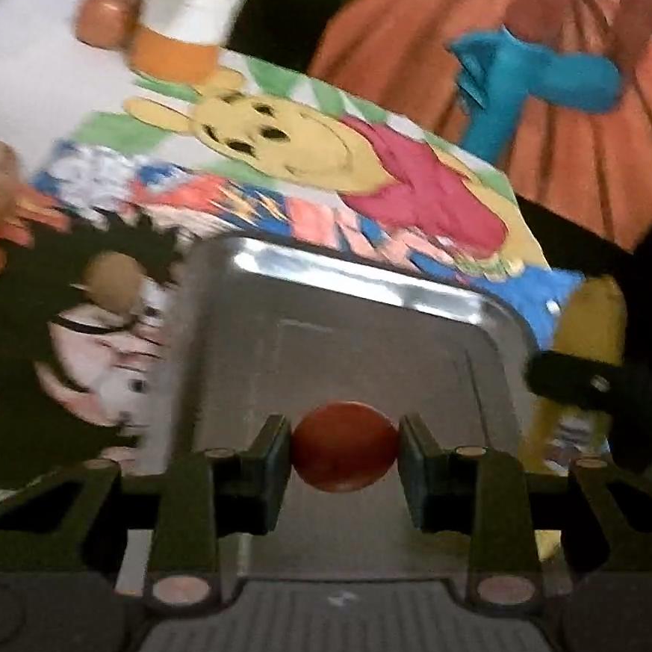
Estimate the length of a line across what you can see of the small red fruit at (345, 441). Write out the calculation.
Physical size ≈ 2.5 cm
Endpoints: (345, 402), (345, 492)
Size in pixels = 492 − 402 = 90 px
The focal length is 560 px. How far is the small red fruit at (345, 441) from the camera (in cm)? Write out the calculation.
Depth = focal length × physical size ÷ size in pixels = 560 × 2.5 ÷ 90 = 15.6 cm
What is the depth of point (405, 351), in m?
0.302
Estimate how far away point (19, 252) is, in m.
0.245
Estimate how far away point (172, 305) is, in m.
0.251
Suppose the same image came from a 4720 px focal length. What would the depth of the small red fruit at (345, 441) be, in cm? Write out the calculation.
Depth = focal length × physical size ÷ size in pixels = 4720 × 2.5 ÷ 90 = 131.1 cm
